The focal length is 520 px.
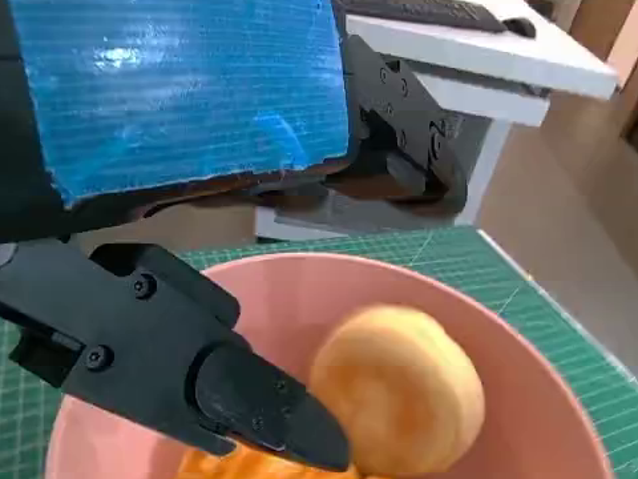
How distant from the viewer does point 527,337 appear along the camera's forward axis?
38.3 cm

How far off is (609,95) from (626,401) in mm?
818

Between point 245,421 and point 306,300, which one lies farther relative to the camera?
point 306,300

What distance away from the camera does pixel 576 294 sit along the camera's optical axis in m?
1.654

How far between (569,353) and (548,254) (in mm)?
1581

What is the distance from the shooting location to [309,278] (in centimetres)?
27.3

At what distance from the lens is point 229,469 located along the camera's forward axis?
20.8cm

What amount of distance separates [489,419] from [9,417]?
239 millimetres

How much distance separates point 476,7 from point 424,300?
1068 millimetres

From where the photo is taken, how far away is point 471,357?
0.835ft

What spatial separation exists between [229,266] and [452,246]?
27.8 centimetres

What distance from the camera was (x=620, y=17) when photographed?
3.404 meters

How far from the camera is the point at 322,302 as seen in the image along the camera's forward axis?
0.278 m

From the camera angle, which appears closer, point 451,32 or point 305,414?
point 305,414

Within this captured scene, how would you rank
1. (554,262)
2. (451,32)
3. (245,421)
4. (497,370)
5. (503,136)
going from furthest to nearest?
(554,262) > (503,136) > (451,32) > (497,370) > (245,421)

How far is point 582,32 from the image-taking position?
387.2 centimetres

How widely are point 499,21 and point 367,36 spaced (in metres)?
0.320

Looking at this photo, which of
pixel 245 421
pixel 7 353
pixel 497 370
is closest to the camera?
pixel 245 421

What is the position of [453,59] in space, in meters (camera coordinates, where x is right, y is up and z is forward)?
(0.257, 0.343, 0.978)

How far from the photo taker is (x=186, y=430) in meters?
0.091

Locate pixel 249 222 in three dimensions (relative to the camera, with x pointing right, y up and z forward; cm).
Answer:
(-22.7, 5.4, 172.9)

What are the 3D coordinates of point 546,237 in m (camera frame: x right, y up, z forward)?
(0.858, 0.007, 1.914)
